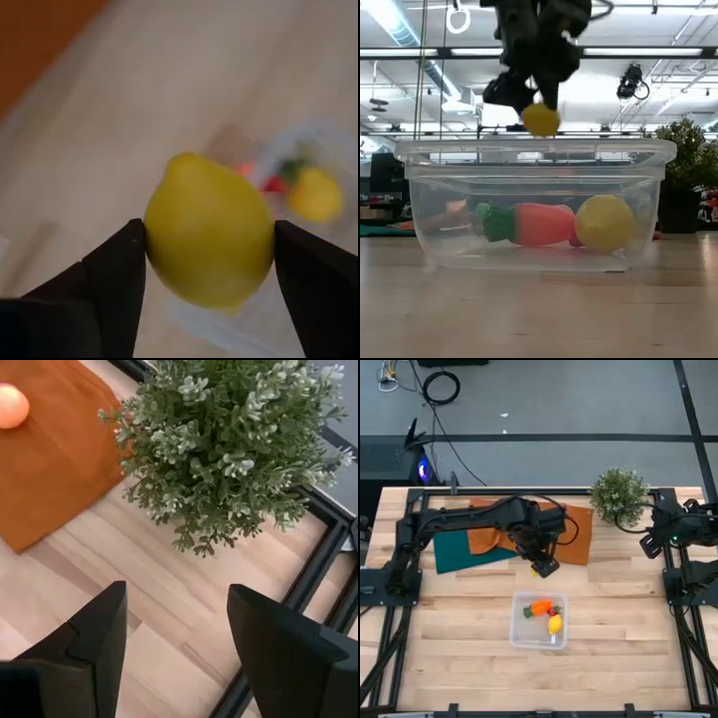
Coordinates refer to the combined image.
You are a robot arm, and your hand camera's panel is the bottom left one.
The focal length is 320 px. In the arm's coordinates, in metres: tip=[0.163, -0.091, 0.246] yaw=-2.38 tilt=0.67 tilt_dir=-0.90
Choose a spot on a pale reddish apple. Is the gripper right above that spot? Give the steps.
Pale reddish apple: pixel (3, 405)
Spot straight below the gripper: (135, 629)
Offset right in the picture ≈ -0.158 m
Offset up in the picture ≈ 0.245 m
Picture right, in the arm's axes = (cos(yaw), sin(yaw)) = (cos(-2.38), sin(-2.38)) = (-0.724, -0.690)
Picture up, in the arm's axes = (-sin(yaw), cos(yaw)) = (0.690, -0.724)
Move = offset right × picture right + offset up × picture up = -0.158 × (-0.724, -0.690) + 0.245 × (0.690, -0.724) = (0.283, -0.068) m
Target = tip + move = (0.163, -0.091) + (0.283, -0.068) = (0.446, -0.159) m
Length of the move = √(0.283² + (-0.068)²) = 0.291 m
Lined up (within 0.02 m)? 0.291 ≥ 0.02, so no
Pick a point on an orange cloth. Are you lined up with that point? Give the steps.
Orange cloth: pixel (42, 470)
Spot straight below the gripper: (135, 629)
Offset right in the picture ≈ -0.117 m
Offset up in the picture ≈ 0.186 m
Picture right, in the arm's axes = (cos(yaw), sin(yaw)) = (cos(-2.38), sin(-2.38)) = (-0.724, -0.690)
Picture up, in the arm's axes = (-sin(yaw), cos(yaw)) = (0.690, -0.724)
Move = offset right × picture right + offset up × picture up = -0.117 × (-0.724, -0.690) + 0.186 × (0.690, -0.724) = (0.213, -0.054) m
Target = tip + move = (0.163, -0.091) + (0.213, -0.054) = (0.376, -0.145) m
Length of the move = √(0.213² + (-0.054)²) = 0.220 m
Lined up (within 0.02 m)? 0.220 ≥ 0.02, so no
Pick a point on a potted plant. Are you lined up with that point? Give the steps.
Potted plant: pixel (231, 441)
Spot straight below the gripper: (135, 629)
Offset right in the picture ≈ 0.059 m
Offset up in the picture ≈ 0.124 m
Picture right, in the arm's axes = (cos(yaw), sin(yaw)) = (cos(-2.38), sin(-2.38)) = (-0.724, -0.690)
Picture up, in the arm's axes = (-sin(yaw), cos(yaw)) = (0.690, -0.724)
Move = offset right × picture right + offset up × picture up = 0.059 × (-0.724, -0.690) + 0.124 × (0.690, -0.724) = (0.043, -0.130) m
Target = tip + move = (0.163, -0.091) + (0.043, -0.130) = (0.206, -0.221) m
Length of the move = √(0.043² + (-0.130)²) = 0.137 m
Lined up (within 0.02 m)? 0.137 ≥ 0.02, so no
